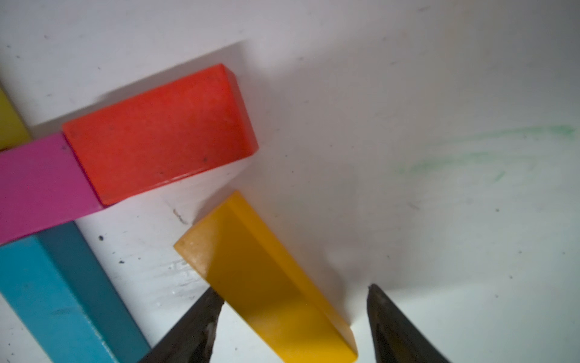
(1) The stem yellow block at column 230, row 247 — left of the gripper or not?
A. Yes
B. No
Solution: A. Yes
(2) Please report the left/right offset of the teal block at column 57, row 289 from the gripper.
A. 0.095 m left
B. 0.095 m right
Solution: A. 0.095 m left
